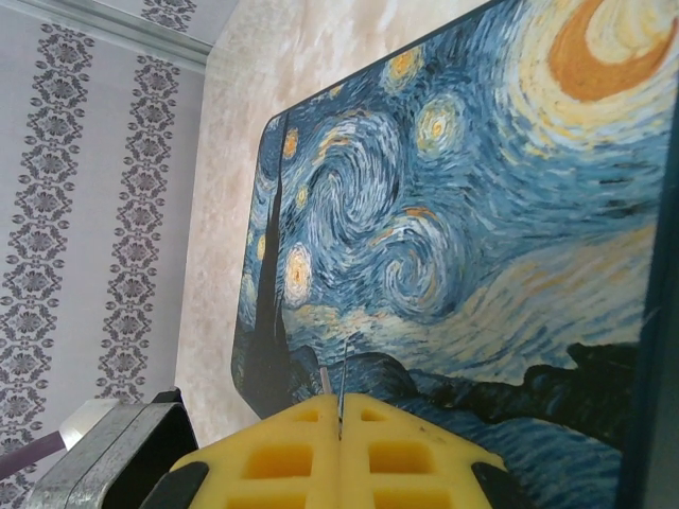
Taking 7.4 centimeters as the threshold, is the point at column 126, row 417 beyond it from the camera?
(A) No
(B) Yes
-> B
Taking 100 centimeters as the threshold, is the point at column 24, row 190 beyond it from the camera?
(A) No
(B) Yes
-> A
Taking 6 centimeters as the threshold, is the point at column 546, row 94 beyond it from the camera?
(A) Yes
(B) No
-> A
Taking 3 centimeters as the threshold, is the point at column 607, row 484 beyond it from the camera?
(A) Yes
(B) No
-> A
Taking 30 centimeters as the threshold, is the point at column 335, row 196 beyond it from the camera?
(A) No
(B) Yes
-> A
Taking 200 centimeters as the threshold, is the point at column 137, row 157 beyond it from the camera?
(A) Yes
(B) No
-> B
